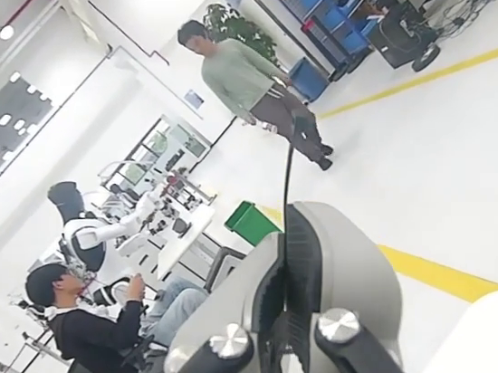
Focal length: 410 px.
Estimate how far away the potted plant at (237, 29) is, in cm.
528.2
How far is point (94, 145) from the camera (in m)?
6.586
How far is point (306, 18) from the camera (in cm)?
460.9
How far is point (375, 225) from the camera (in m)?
2.215
